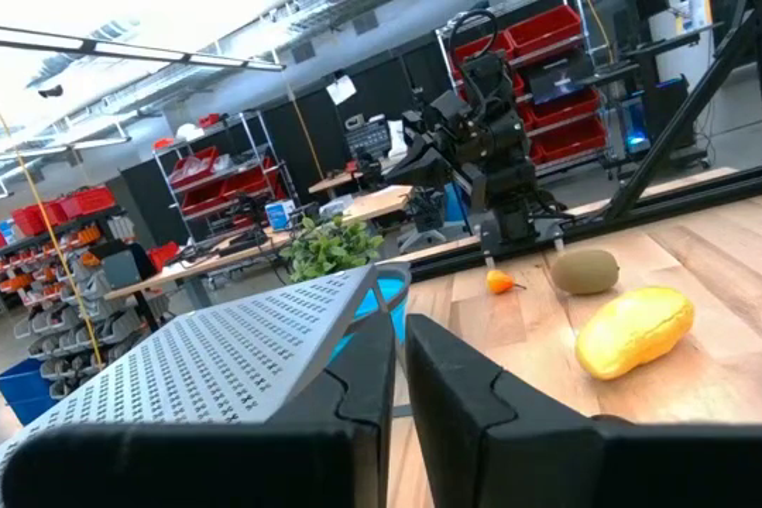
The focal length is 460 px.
Question: What's the left-right separation from the fingertips to the yellow fruit seen at (641, 323), in inches?
Answer: About 8.9 inches to the right.

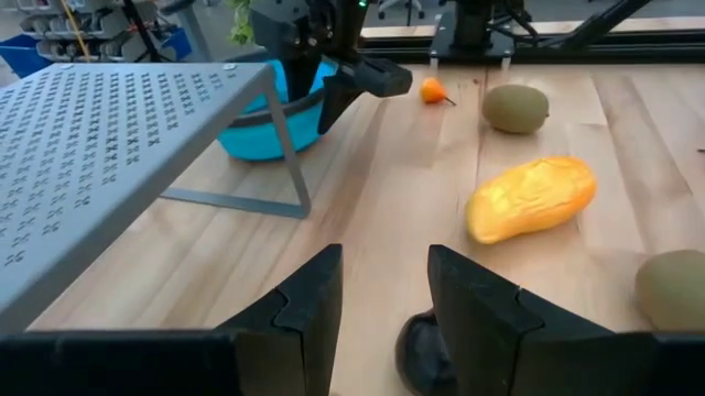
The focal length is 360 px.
Question: What's the left-right separation from the fingertips to the yellow fruit seen at (527, 201), in inches?
Answer: About 4.9 inches to the right.

